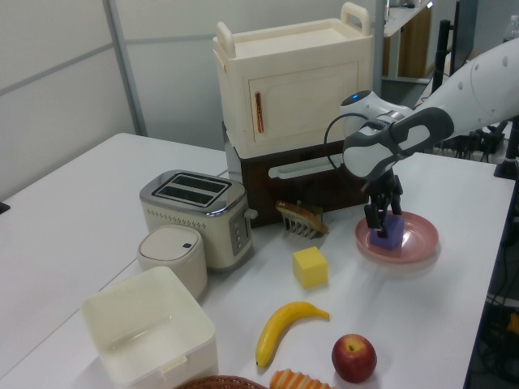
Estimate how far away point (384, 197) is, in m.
1.148
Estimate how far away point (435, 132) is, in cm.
80.6
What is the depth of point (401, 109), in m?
0.987
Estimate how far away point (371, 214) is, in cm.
112.8
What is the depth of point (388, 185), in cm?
111.3
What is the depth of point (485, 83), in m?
0.729
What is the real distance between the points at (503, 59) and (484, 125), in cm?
11.6
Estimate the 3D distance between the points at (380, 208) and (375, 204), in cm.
3.4
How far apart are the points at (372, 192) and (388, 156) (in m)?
0.237
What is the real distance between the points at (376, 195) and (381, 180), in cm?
4.2
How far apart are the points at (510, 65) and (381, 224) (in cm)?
52.3
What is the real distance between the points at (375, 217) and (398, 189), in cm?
13.2
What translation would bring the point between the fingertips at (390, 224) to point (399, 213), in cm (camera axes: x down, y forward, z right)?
-2.7, 2.2, 2.8
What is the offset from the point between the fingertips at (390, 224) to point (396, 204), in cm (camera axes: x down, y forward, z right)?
-4.9, 0.9, 1.8
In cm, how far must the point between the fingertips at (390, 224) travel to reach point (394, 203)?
5.4
